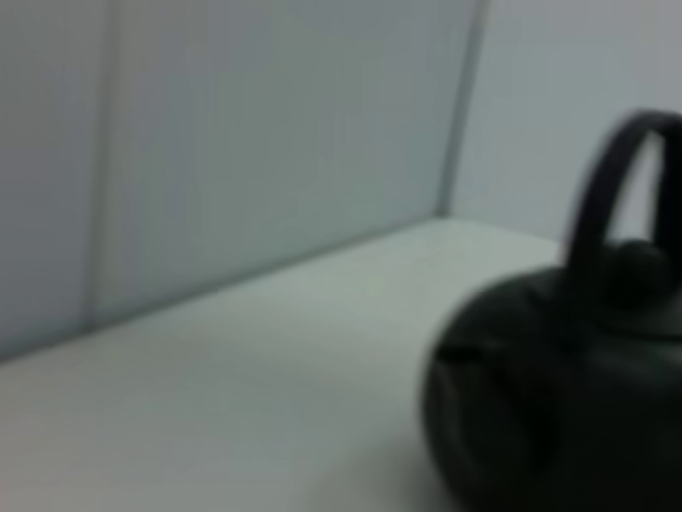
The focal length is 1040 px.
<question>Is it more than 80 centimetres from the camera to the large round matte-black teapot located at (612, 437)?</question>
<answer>no</answer>
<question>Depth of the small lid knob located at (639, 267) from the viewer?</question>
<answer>37.3 centimetres</answer>
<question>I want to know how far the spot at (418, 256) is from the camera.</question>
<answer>74.8 centimetres</answer>
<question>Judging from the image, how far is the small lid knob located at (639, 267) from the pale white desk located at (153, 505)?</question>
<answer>19.1 centimetres</answer>
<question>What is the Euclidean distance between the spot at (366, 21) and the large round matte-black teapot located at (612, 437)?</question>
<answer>40.1 centimetres</answer>
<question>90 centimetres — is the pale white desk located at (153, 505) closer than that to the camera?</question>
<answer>yes</answer>
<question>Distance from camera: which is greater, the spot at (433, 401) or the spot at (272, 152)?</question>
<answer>the spot at (272, 152)</answer>
